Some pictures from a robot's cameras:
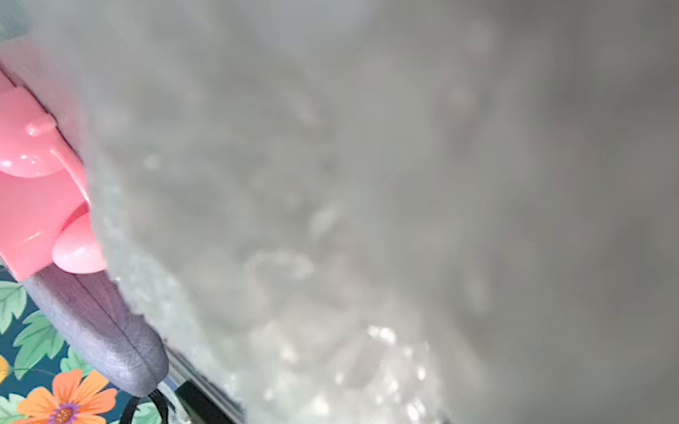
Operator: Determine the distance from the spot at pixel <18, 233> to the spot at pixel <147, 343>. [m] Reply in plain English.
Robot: ~0.087 meters
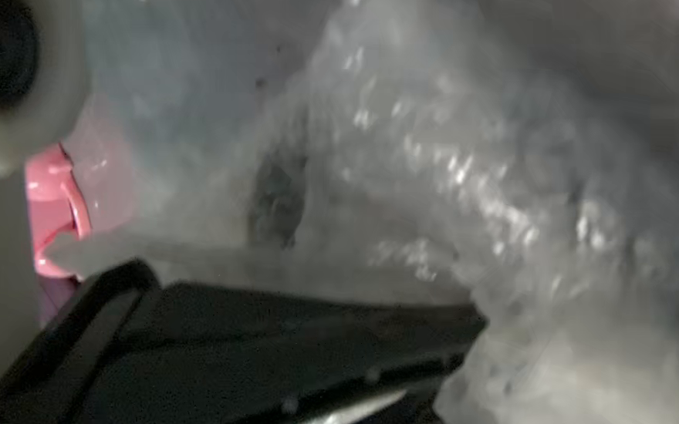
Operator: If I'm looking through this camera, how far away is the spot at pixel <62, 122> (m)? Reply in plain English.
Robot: Its depth is about 0.094 meters.
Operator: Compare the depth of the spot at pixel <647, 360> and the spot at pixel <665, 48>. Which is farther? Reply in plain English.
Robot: Looks like the spot at pixel <647, 360>.
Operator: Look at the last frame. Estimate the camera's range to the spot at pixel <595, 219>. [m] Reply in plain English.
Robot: Roughly 0.095 meters from the viewpoint.
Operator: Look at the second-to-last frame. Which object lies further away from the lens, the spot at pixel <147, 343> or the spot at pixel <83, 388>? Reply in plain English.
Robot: The spot at pixel <83, 388> lies farther out.
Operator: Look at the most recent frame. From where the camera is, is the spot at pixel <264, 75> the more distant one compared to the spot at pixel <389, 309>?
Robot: Yep
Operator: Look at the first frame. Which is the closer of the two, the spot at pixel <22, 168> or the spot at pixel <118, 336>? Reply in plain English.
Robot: The spot at pixel <22, 168> is in front.
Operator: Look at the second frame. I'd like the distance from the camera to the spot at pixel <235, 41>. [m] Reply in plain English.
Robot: About 0.164 meters from the camera.
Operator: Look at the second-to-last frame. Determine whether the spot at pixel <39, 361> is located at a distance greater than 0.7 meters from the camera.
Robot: Nope
